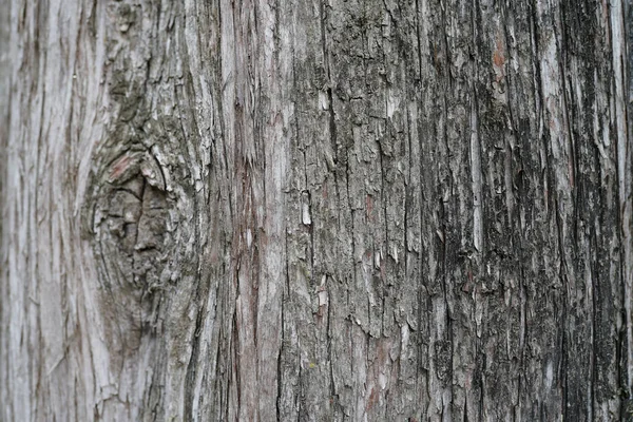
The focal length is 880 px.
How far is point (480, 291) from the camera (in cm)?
44.4
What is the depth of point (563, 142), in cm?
45.3
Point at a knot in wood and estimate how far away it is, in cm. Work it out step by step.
Pixel: (133, 225)
Edge pixels: (132, 150), (136, 299)
Apparent span = √((136 - 132)² + (299 - 150)²) = 149 px
Physical span ≈ 7.0 cm
Depth = focal length · physical span / apparent span = 880 · 7.0 / 149 = 41.3 cm
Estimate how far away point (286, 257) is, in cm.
43.8
